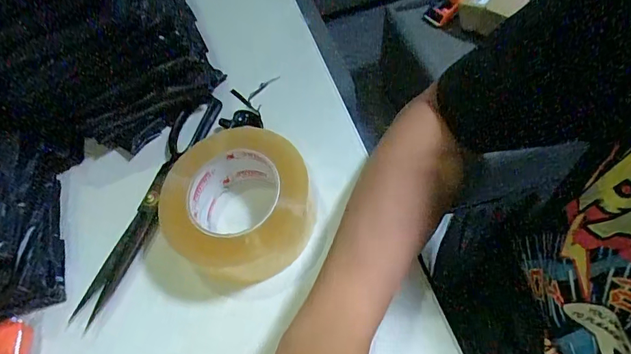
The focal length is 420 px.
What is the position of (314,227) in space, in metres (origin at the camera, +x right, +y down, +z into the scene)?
(-0.001, 0.044, 0.364)

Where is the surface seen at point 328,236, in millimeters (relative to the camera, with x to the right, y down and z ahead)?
(11, 52, 364)

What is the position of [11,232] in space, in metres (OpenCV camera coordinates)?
(-0.244, 0.045, 0.334)

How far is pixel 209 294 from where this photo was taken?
0.35 meters

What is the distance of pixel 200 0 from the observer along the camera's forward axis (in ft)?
1.86

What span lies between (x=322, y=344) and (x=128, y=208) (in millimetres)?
241

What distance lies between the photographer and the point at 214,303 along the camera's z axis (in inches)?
13.59

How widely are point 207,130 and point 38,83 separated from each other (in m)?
0.16

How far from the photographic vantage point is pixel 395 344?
0.31 meters

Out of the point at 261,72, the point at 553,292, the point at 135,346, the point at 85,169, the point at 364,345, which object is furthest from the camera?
the point at 261,72

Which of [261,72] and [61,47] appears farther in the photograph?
[261,72]

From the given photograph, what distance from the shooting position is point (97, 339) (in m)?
0.34

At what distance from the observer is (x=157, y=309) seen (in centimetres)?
34.6

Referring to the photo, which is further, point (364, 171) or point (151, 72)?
point (151, 72)

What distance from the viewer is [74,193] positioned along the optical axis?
0.42 meters

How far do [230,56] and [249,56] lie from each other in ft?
0.14

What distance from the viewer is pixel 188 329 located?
1.108ft

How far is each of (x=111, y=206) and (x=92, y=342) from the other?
0.13 meters

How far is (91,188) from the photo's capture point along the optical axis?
0.42m

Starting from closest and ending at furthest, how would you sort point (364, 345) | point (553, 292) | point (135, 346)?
point (364, 345), point (553, 292), point (135, 346)

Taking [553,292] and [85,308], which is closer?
[553,292]

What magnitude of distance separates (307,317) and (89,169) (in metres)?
0.30

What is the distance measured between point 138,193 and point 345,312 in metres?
0.24
